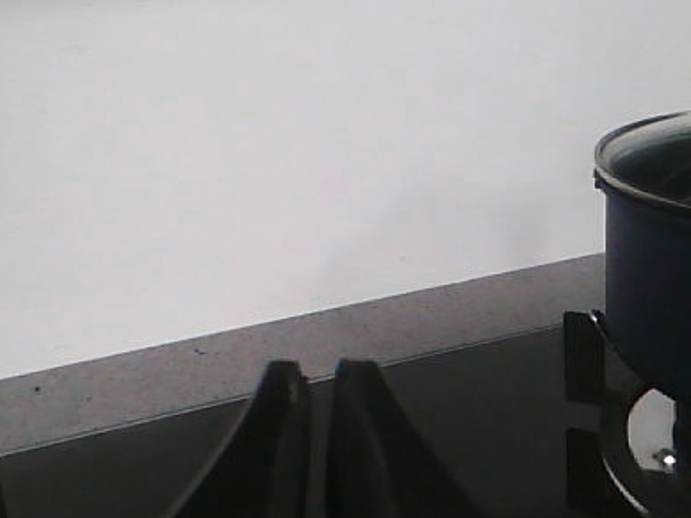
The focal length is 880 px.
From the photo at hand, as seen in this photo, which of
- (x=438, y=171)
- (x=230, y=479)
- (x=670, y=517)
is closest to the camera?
(x=230, y=479)

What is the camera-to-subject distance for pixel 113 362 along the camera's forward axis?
22.45 inches

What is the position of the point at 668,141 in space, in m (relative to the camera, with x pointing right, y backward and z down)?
(0.148, -0.406, -0.054)

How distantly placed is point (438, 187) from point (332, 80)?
0.370 ft

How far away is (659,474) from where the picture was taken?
41.2cm

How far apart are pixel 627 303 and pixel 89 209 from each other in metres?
0.33

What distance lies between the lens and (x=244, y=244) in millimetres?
586

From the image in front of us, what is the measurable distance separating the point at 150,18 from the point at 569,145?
1.025 feet

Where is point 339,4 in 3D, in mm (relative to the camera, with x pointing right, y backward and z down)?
(-4, -553, -164)

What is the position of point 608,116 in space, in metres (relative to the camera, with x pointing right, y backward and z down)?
(0.192, -0.641, -0.104)

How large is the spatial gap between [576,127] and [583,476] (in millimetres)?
290

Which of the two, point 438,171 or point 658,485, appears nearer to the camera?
point 658,485

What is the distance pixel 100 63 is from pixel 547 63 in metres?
0.31

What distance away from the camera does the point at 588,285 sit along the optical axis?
624mm

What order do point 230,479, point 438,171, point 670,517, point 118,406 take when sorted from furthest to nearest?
point 438,171 → point 118,406 → point 670,517 → point 230,479

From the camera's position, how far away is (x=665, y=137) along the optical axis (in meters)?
0.41

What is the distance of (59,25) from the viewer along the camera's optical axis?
502 mm

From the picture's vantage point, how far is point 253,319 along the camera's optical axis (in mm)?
607

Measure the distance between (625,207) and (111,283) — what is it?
33.5 cm

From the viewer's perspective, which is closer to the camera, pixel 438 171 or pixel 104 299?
pixel 104 299

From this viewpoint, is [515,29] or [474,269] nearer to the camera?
[515,29]

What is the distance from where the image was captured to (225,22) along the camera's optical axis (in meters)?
0.53

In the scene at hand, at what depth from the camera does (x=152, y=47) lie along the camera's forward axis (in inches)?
20.60
